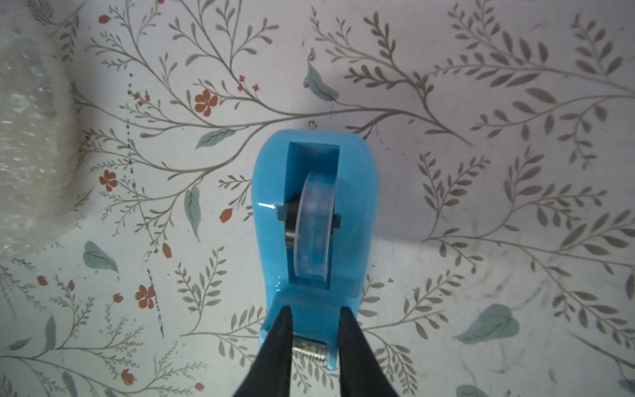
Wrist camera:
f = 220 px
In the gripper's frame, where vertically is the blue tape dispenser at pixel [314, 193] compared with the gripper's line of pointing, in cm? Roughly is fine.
Nudge it 5 centimeters up.

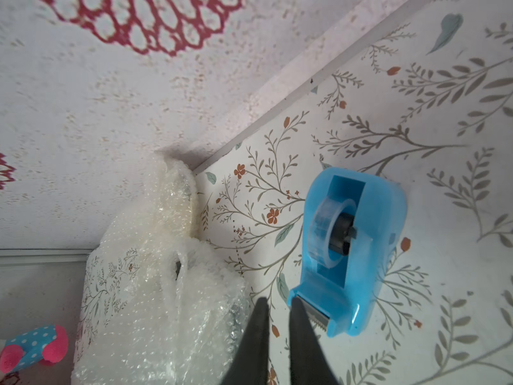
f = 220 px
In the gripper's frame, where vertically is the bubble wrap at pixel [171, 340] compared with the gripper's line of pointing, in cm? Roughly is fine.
Nudge it 10 centimeters down.

